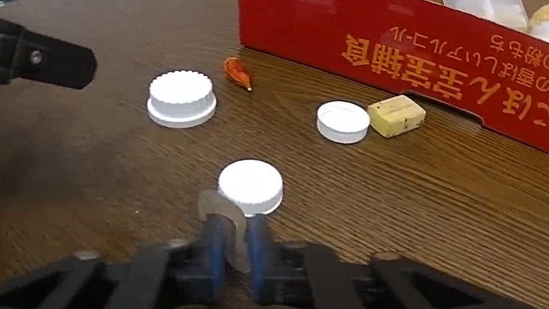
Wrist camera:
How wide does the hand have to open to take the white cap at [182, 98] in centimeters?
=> About 3.9 cm
